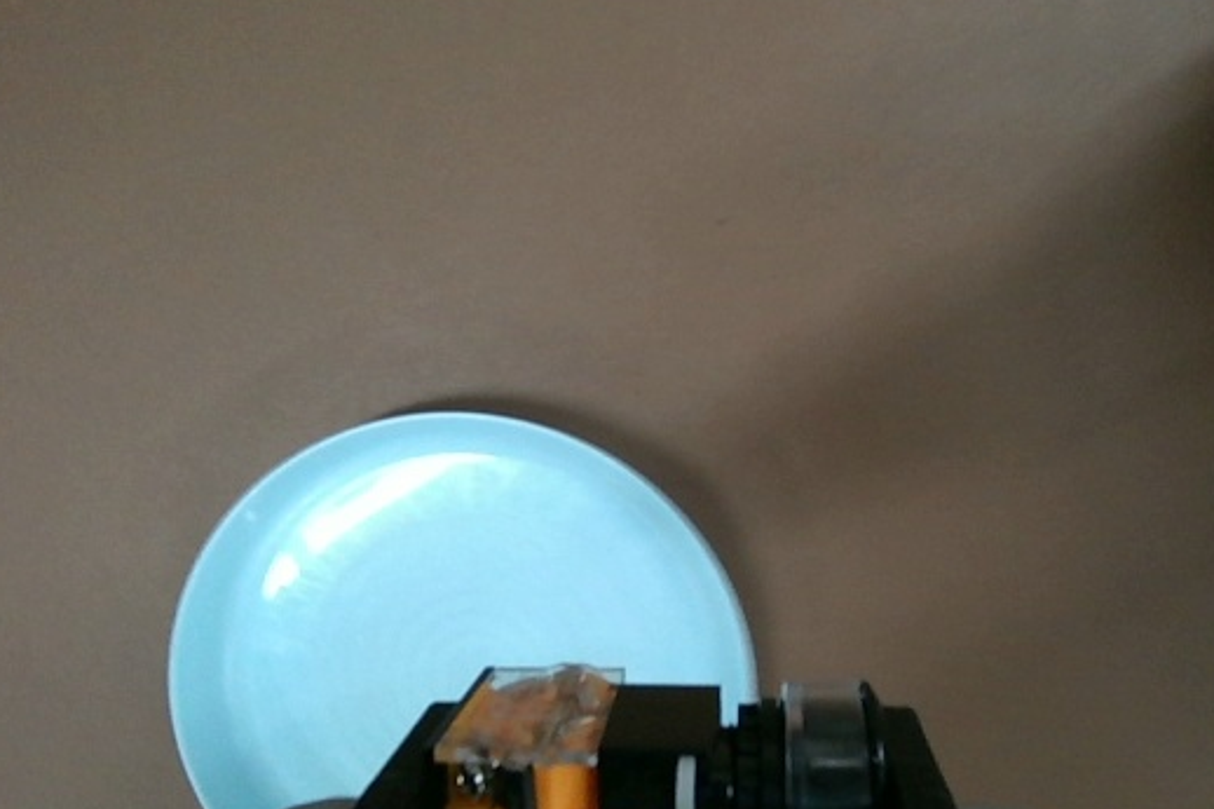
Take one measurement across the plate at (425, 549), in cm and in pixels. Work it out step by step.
True span ≈ 17.1 cm
Edge pixels: (168, 673), (696, 532)
Span in the image = sqrt((696 - 168)^2 + (673 - 532)^2) = 547 px
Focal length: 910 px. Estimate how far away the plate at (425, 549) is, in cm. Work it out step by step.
Depth = focal length * true span / span in the image = 910 * 17.1 / 547 = 28.4 cm
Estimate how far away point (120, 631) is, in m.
0.30
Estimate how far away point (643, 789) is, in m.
0.12
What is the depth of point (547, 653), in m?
0.30
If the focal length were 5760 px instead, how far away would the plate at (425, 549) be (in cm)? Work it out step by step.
Depth = focal length * true span / span in the image = 5760 * 17.1 / 547 = 180.1 cm
